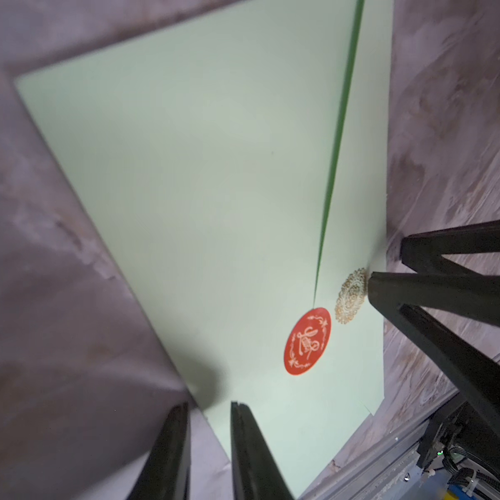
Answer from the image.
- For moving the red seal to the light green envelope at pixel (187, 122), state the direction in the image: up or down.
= up
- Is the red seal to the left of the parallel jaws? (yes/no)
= No
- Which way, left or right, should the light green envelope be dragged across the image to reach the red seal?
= right
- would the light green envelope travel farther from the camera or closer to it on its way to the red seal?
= farther
